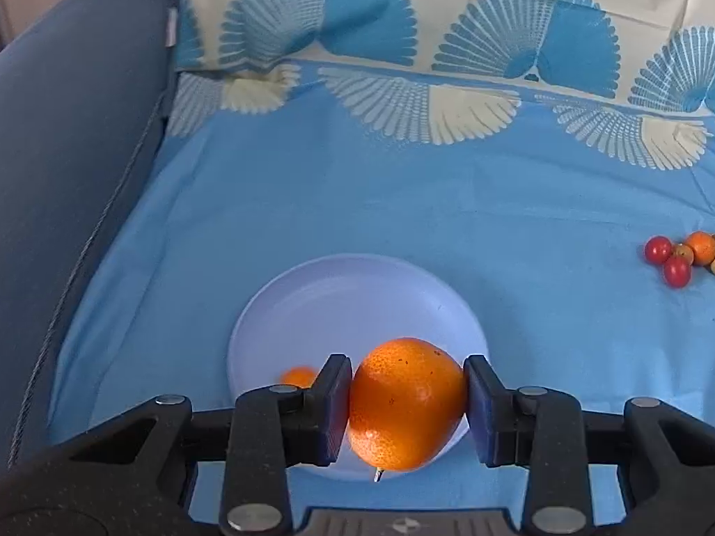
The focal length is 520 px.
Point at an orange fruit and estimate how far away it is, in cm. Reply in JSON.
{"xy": [404, 403], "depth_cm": 12.7}
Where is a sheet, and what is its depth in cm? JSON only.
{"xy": [530, 209], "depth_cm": 53.7}
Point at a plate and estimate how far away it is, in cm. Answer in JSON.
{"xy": [313, 292], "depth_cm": 42.4}
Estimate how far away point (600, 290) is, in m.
0.474
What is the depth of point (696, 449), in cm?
7.8
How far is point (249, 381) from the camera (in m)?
0.357
